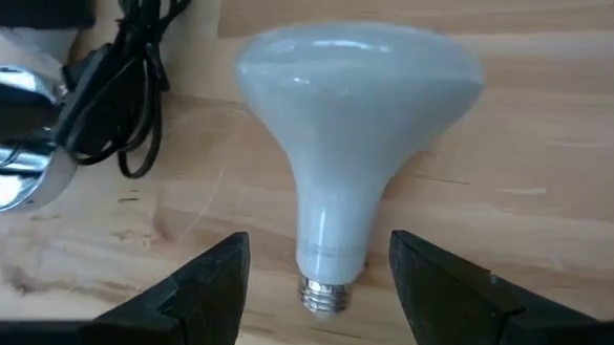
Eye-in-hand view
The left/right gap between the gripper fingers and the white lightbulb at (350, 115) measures 0.7 cm right.
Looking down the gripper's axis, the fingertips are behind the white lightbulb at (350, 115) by 1.2 cm.
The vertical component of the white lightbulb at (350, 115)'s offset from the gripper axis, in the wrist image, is 3.9 cm up.
